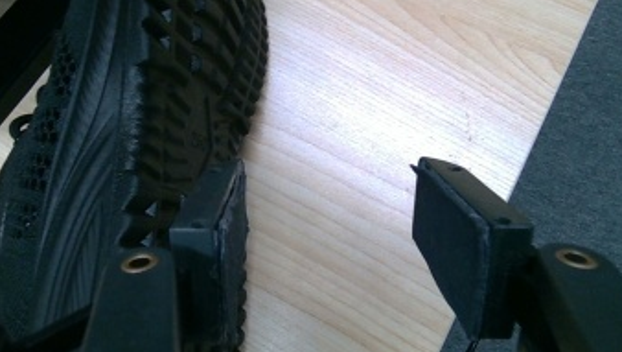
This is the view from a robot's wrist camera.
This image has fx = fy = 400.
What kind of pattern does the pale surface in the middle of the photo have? Wood grain
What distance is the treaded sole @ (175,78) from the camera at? approx. 14.0 cm
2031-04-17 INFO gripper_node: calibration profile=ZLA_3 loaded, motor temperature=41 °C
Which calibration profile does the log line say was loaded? The log line says the calibration profile ZLA_3 was loaded.
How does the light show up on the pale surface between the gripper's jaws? As a bright, whitish glare
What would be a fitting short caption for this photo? Gripper beside a black basket-like object
